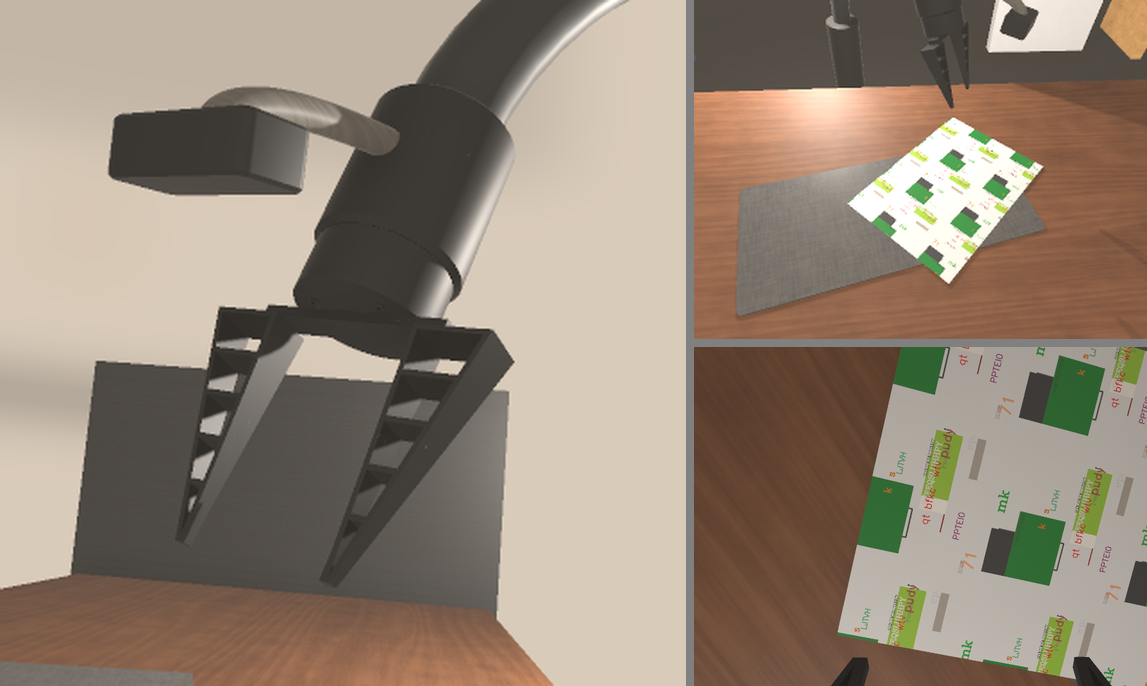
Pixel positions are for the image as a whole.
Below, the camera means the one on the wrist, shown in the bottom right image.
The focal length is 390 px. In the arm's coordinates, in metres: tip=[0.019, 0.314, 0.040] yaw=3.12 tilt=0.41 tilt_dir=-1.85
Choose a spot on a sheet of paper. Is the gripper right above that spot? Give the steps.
Sheet of paper: at (1070, 515)
Where the gripper would land: (951, 582)
Error right in the image ≈ 0.074 m
Error up in the image ≈ 0.040 m
Image right, in the arm's axes = (cos(yaw), sin(yaw)) = (cos(3.12), sin(3.12)) = (-1.000, 0.022)
Image up, in the arm's axes = (-sin(yaw), cos(yaw)) = (-0.022, -1.000)
Move = error right * image right + error up * image up = 0.074 * (-1.000, 0.022) + 0.040 * (-0.022, -1.000) = (-0.075, -0.038) m
Target = tip + move = (0.019, 0.314) + (-0.075, -0.038) = (-0.056, 0.276) m
Distance to move = sqrt((-0.075)^2 + (-0.038)^2) = 0.084 m
Lined up (within 0.02 m)? 0.084 >= 0.02, so no
